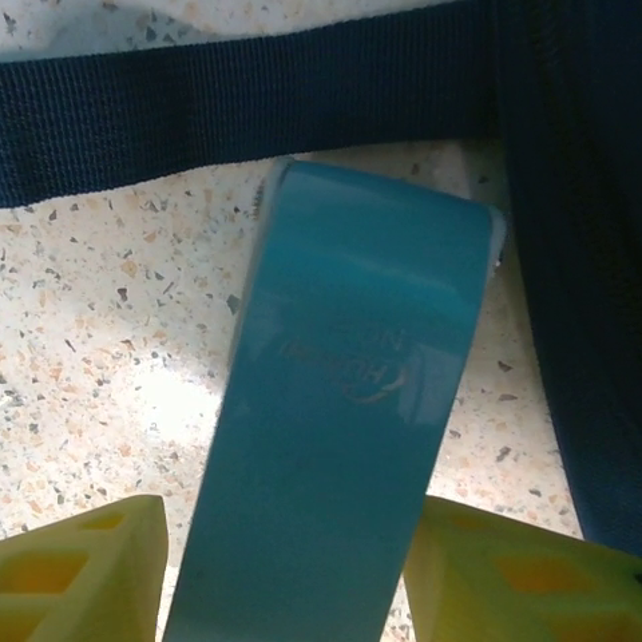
[request] If the image were mirrored left to right before planning, on which side, left or right, would the backpack at (x=607, y=268) appear? Return JSON.
[reply] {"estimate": "left"}
[request] Gust hitting the strap at (x=206, y=100) on its outward-facing side: would it move left or right in the photo? Return JSON.
[reply] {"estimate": "right"}
[request] If a curtain were drawn across the photo starting from the right edge, would the strap at (x=206, y=100) be hidden before the centre is? Return JSON.
[reply] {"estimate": "no"}
[request] Which side of the frame, right or left, holds the backpack at (x=607, y=268)? Return JSON.
[reply] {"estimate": "right"}
